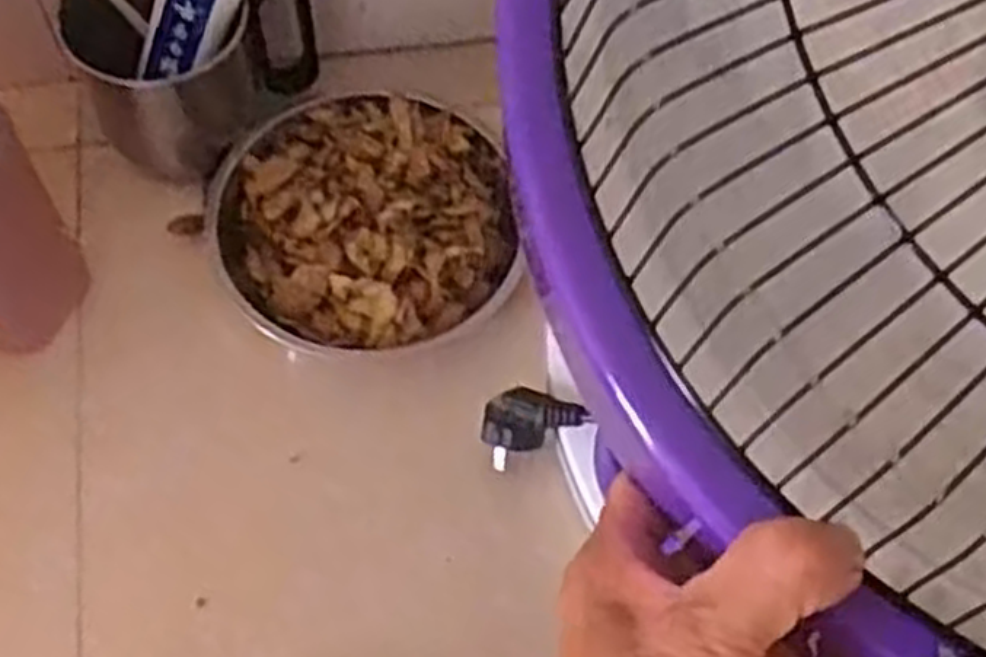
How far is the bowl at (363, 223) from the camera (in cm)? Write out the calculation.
Opposite edges: (205, 227), (517, 227)
Real span: about 18.2 cm
Span in pixels = 517 - 205 = 312 px
Focal length: about 1120 px
Distance from the camera = focal length * real span / span in pixels = 1120 * 18.2 / 312 = 65.3 cm
